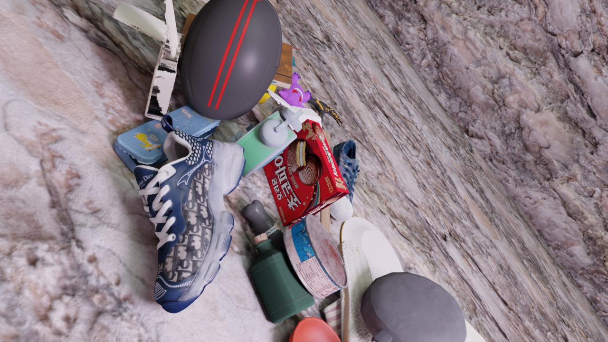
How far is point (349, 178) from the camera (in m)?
0.961
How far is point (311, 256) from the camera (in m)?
0.677
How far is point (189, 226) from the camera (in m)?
0.514
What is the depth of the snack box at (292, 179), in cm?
81.1
